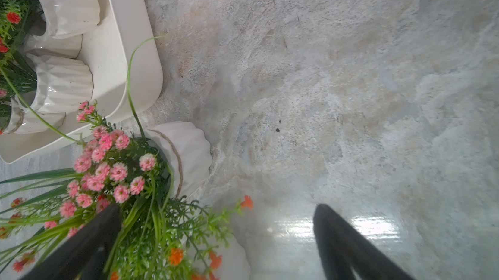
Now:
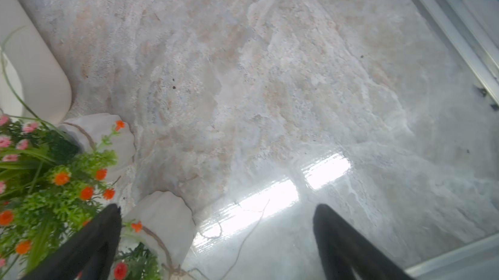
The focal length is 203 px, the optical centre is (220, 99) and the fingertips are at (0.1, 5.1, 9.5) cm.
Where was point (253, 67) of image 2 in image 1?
[398, 154]
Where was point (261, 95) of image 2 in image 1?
[396, 192]
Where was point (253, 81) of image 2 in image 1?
[392, 171]
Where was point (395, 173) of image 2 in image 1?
out of view
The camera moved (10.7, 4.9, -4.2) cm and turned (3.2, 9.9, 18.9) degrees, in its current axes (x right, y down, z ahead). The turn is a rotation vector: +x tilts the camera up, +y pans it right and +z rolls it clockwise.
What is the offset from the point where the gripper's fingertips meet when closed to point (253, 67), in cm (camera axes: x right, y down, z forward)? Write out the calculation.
In image 1: (398, 154)
Lens distortion: small
Without the rotation = (398, 154) rotated by (-3.2, -9.9, -18.9) degrees = (354, 110)
Disparity in x = 354 - 253 = 101 px
Pixels from centre = 354 - 220 = 134 px
Depth = (focal length * move right - pixels from centre * move ahead) / disparity = (203 * 10.7 - 134 * (-4.2)) / 101 = (2172.1 - (-562.8)) / 101 = 2734.9 / 101 = 27.1 cm
Right of the camera ≈ 4.4 cm
Down from the camera ≈ -4.0 cm
From the fingertips = (right, down, depth) - fingertips = (4.4, -4.0, 27.1) - (0.1, 5.1, 9.5) = (4.3, -9.1, 17.6) cm
Between the fingers? no
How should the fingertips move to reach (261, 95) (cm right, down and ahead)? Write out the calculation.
In image 1: (396, 192)
Lens distortion: small
Without the rotation = (396, 192) rotated by (-3.2, -9.9, -18.9) degrees = (364, 142)
Disparity in x = 364 - 261 = 103 px
Pixels from centre = 364 - 220 = 144 px
Depth = (focal length * move right - pixels from centre * move ahead) / disparity = (203 * 10.7 - 144 * (-4.2)) / 103 = (2172.1 - (-604.8)) / 103 = 2776.9 / 103 = 27.0 cm
Right of the camera = (x - centre x) * depth / focal length = (261 - 220) * 27.0 / 203 = 5.5 cm
Down from the camera = (y - centre y) * depth / focal length = (95 - 99) * 27.0 / 203 = -0.5 cm
From the fingertips = (right, down, depth) - fingertips = (5.5, -0.5, 27.0) - (0.1, 5.1, 9.5) = (5.4, -5.6, 17.5) cm
Between the fingers? no
